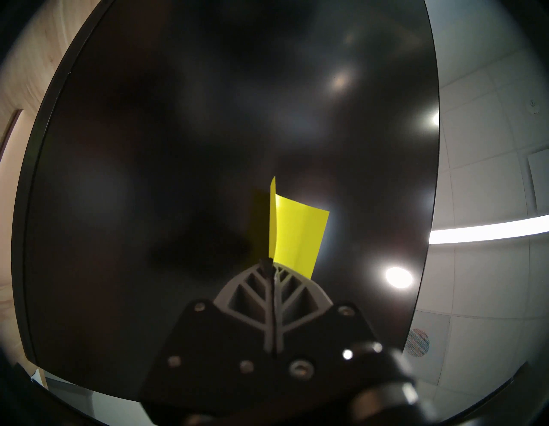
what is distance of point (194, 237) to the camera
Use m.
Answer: 0.135 m or so.
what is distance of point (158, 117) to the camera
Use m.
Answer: 0.127 m or so.
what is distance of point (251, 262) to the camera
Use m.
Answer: 0.147 m or so.
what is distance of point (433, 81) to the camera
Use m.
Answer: 0.218 m or so.
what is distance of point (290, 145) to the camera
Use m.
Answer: 0.157 m or so.
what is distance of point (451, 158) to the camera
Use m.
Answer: 1.627 m or so.
